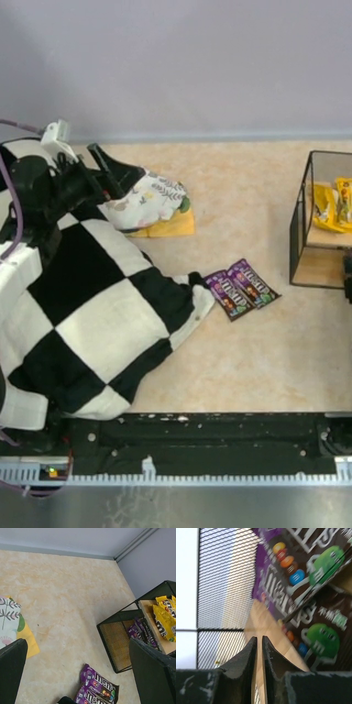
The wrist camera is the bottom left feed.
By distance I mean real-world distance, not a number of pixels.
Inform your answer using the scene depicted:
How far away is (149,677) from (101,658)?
1.415 feet

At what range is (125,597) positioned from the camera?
0.788 meters

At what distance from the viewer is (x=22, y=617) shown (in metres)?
0.407

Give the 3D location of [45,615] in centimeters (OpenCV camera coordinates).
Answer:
(-11.1, -0.1, 46.3)

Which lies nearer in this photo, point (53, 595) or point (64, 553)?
point (53, 595)

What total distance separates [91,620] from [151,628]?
189mm

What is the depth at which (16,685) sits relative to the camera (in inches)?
4.67

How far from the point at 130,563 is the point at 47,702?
0.755 metres

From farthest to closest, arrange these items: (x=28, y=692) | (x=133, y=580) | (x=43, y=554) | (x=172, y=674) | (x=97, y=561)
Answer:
(x=133, y=580), (x=97, y=561), (x=43, y=554), (x=28, y=692), (x=172, y=674)

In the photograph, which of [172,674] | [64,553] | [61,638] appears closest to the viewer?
[172,674]

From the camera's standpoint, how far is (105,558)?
2.779 ft

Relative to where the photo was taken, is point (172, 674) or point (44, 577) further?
point (44, 577)

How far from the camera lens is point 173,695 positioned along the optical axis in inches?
3.31

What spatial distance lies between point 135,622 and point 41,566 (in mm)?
382

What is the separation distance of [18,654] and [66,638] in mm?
355

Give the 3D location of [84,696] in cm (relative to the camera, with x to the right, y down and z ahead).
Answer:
(-0.9, 18.7, 41.2)

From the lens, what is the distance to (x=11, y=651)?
110 millimetres

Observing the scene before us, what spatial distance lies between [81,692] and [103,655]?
0.158 m

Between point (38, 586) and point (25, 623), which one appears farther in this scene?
point (38, 586)

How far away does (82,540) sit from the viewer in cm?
66.4

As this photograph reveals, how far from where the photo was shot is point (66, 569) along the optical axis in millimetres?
603

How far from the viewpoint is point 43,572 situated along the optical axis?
0.525 m

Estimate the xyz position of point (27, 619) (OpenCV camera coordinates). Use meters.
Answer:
(-0.147, 0.008, 0.424)
